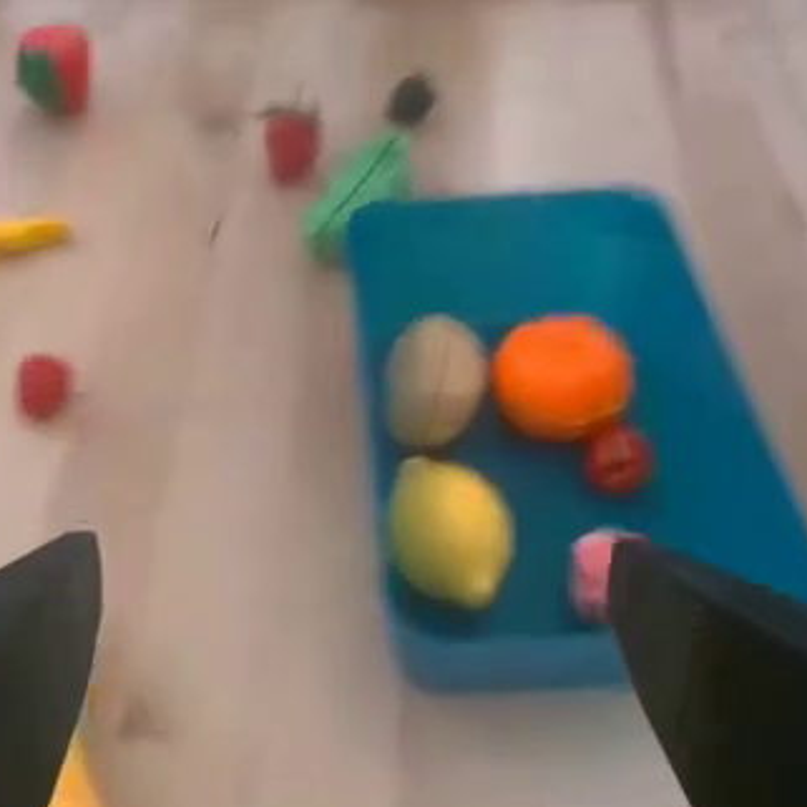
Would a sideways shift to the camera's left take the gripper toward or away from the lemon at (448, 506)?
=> Away from.
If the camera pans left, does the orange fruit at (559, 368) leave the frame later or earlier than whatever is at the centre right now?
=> Earlier.
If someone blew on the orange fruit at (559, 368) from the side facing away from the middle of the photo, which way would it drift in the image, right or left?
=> Left.
